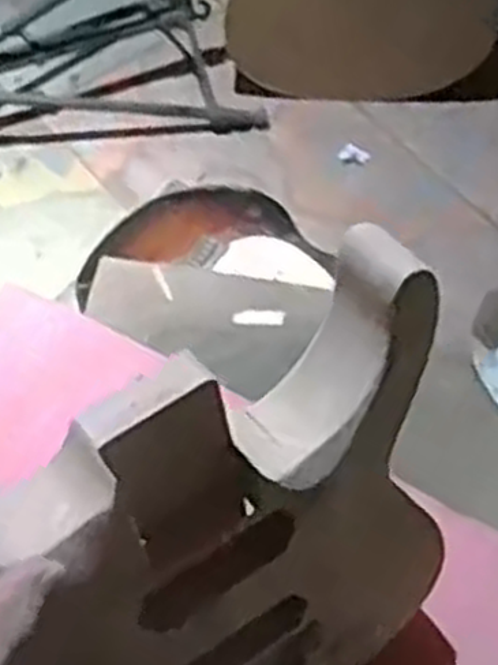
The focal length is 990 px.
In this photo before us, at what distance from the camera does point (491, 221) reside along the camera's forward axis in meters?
1.397

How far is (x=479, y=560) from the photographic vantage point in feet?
2.375

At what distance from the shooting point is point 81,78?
1563 mm

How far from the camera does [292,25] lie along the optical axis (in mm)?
1463

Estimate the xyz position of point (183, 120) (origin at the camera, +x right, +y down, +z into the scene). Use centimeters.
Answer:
(-10.2, -31.7, 153.7)

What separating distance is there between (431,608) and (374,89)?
985 mm

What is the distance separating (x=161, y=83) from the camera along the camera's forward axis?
155.4 centimetres

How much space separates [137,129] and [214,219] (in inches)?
9.89

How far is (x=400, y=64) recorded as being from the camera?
1.487 metres

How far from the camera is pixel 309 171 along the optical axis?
1.485 meters

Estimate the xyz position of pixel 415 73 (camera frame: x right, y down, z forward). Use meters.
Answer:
(0.239, -0.371, 1.498)

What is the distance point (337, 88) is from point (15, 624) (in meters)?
1.301

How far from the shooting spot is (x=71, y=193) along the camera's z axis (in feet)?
4.769

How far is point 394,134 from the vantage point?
150.9cm

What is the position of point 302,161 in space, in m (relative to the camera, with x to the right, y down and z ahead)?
(0.076, -0.247, 1.497)
